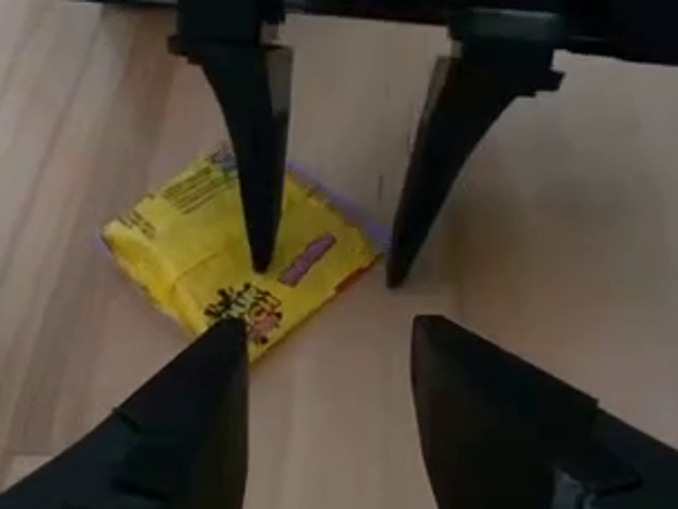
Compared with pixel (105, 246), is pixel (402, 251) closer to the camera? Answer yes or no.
yes
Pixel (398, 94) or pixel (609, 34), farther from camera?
It would be pixel (398, 94).
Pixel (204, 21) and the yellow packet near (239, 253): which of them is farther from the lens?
It's the yellow packet near (239, 253).
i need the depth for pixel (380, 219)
It's roughly 249mm from the lens.
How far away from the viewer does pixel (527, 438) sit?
72mm, roughly.
